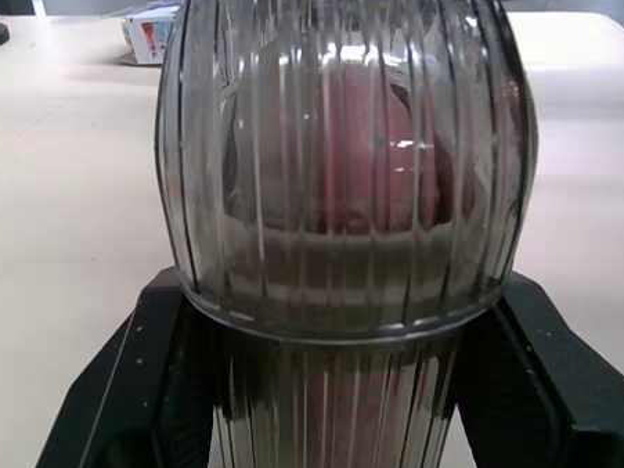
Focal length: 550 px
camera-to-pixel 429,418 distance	81 millimeters
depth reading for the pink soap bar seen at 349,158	61 millimeters
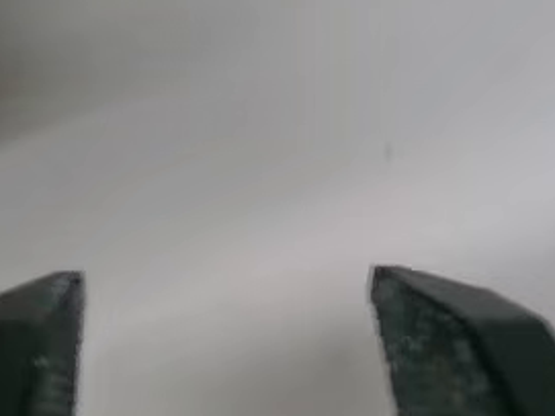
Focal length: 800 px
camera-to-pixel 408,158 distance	151 millimeters
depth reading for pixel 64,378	84 millimeters
